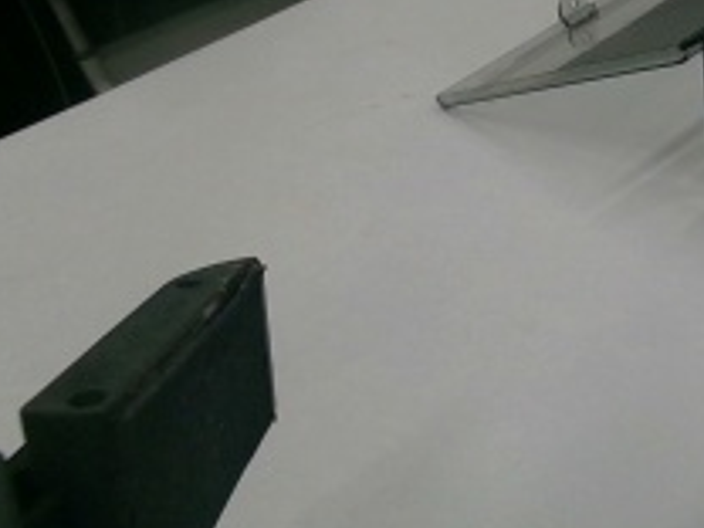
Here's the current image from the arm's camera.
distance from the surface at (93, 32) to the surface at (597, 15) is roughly 122.8 centimeters
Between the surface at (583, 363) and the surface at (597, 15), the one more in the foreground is the surface at (583, 363).
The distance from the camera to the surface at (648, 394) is 15.2 centimeters.
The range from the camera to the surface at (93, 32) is 136.6 centimeters.
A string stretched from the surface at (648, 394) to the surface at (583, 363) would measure 1.7 centimeters.
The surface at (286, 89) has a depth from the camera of 35.3 centimeters.
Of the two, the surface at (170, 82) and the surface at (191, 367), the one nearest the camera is the surface at (191, 367).
